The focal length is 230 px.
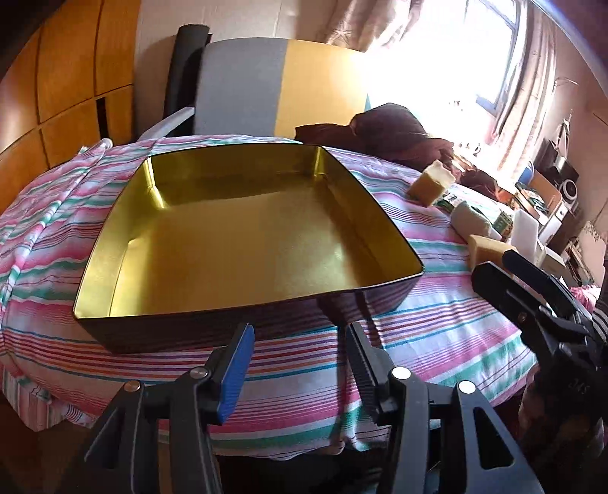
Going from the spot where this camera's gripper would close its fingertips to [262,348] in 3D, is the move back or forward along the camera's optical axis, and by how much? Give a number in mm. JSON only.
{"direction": "forward", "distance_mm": 40}

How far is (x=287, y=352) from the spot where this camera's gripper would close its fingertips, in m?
0.053

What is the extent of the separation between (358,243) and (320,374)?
0.155m

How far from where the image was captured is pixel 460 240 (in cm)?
34.0

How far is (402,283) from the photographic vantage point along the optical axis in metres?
0.163

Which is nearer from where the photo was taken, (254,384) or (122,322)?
(122,322)

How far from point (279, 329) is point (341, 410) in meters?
0.078

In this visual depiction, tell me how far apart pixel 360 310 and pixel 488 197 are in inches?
30.98

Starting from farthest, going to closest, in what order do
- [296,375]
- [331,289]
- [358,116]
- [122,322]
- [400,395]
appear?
[358,116]
[331,289]
[296,375]
[122,322]
[400,395]

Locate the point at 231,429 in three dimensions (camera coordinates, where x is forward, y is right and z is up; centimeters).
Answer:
(12.8, -4.7, -11.4)

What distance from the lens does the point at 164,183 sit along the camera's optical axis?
30.3 centimetres

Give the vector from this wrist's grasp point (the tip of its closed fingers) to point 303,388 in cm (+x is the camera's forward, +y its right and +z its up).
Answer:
(2.5, 0.4, -5.6)

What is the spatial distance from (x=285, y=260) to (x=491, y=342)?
0.864 feet

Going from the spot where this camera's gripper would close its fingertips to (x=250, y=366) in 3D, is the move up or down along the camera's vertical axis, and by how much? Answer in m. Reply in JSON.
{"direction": "down", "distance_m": 0.040}

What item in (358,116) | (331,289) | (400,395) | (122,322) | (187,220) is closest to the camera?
(400,395)

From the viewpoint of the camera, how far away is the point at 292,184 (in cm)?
33.4

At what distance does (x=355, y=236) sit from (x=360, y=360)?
20.3 centimetres

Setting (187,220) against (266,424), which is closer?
(266,424)

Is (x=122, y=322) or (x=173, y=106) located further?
(x=173, y=106)

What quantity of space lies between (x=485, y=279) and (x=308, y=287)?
0.154 m

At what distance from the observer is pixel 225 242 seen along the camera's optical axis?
9.51 inches

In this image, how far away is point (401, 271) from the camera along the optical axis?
0.665 feet

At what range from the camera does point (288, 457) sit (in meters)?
0.125

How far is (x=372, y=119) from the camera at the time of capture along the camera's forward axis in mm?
518

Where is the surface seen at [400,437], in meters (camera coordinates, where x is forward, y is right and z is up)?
(0.046, 0.028, -0.047)

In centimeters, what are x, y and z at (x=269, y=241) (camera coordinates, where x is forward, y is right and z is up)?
(25.0, -3.2, 2.6)

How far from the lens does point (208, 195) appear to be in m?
0.295
